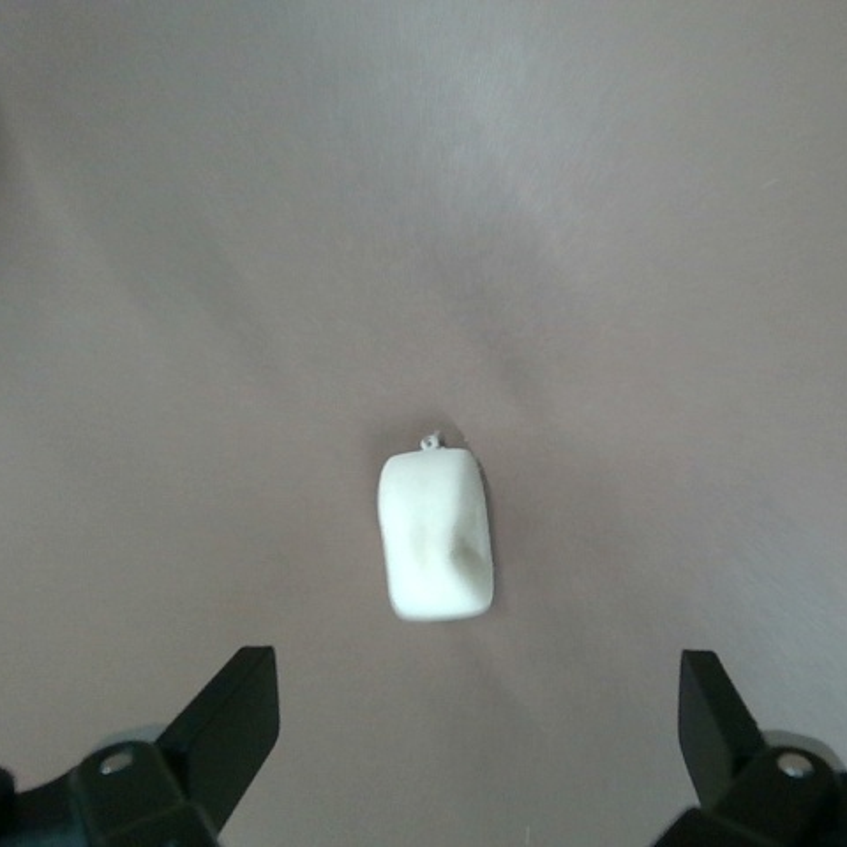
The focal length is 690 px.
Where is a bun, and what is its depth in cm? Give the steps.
Position in the image: (436, 535)
Endpoints: (427, 437), (443, 620)
Apparent span = sqrt((443 - 427)**2 + (620 - 437)**2) = 184 px
True span ~ 7.1 cm
Depth = focal length * true span / apparent span = 690 * 7.1 / 184 = 26.6 cm
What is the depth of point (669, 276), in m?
0.26
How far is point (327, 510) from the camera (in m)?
0.28
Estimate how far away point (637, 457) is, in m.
0.27
